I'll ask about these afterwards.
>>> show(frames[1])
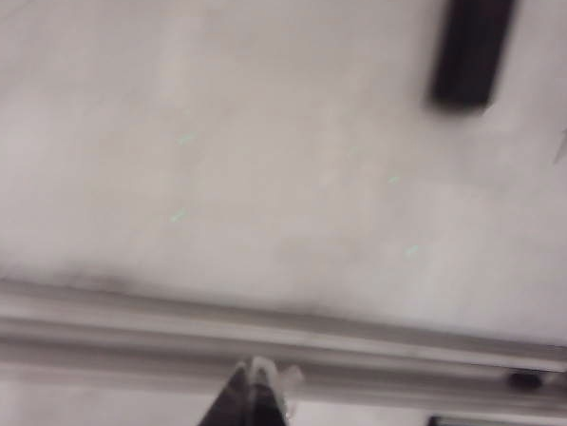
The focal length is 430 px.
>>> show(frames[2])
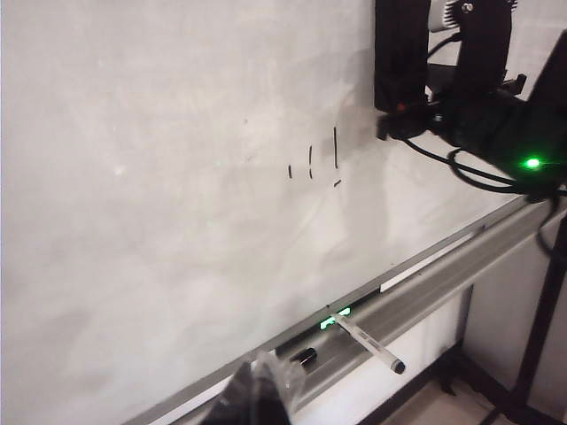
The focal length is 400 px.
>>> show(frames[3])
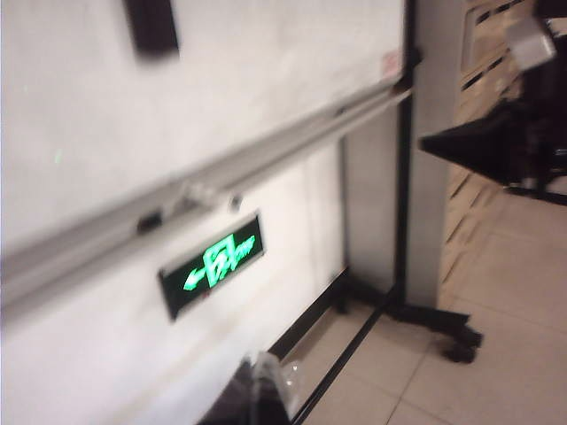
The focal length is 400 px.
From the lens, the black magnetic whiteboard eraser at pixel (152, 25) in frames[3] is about 0.481 m away.
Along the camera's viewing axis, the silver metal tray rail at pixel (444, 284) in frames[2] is 0.631 m out.
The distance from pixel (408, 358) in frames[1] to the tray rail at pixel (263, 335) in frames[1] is 0.159 m.
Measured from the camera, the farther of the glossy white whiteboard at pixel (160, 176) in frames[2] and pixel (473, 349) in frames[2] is pixel (473, 349) in frames[2].
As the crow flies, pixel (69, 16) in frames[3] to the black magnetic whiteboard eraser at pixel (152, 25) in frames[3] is 0.095 m.
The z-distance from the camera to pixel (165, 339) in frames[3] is 1.044 m.
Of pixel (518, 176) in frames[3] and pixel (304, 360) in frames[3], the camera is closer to pixel (518, 176) in frames[3].
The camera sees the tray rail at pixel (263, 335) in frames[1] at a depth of 0.446 m.
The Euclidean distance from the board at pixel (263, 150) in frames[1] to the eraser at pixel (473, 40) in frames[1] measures 0.205 m.
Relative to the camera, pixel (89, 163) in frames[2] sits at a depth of 0.288 m.
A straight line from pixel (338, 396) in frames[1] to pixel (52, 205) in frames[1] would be 0.326 m long.
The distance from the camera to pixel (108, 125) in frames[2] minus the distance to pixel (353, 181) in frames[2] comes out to -0.188 m.
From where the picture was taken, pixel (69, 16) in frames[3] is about 0.412 m away.
